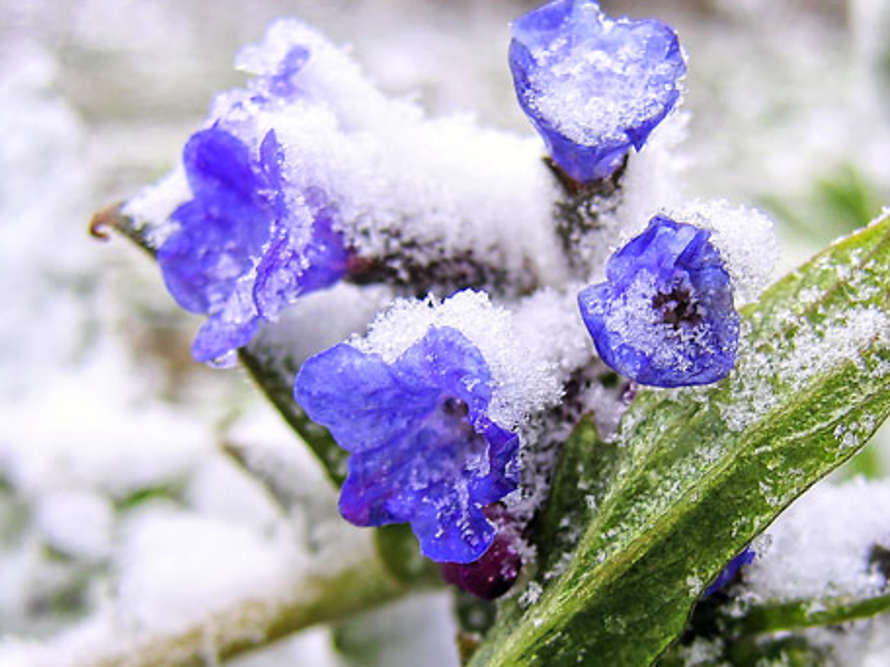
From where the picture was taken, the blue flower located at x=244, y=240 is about 11.9 cm away.
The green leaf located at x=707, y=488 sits 10.6 cm from the camera.
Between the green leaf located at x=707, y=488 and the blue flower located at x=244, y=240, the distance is 3.8 cm.
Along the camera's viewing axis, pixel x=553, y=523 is 11.4 cm out.
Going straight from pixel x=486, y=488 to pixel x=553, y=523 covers 0.8 cm.
